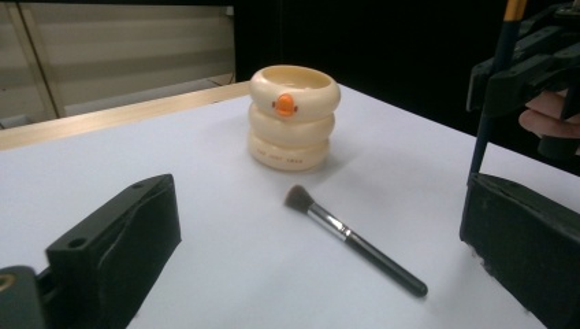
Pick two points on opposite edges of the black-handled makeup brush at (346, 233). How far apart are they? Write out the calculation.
Real size ≈ 14.3 cm
Endpoints: (288, 192), (427, 290)
Apparent size = √((427 - 288)² + (290 - 192)²) = 170 px
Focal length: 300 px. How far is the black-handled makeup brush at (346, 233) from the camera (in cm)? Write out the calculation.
Depth = focal length · real size / apparent size = 300 · 14.3 / 170 = 25.2 cm
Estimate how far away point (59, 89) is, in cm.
125.1
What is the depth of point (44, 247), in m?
0.225
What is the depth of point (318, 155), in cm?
34.5
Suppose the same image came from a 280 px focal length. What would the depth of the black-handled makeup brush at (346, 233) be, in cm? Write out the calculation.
Depth = focal length · real size / apparent size = 280 · 14.3 / 170 = 23.6 cm
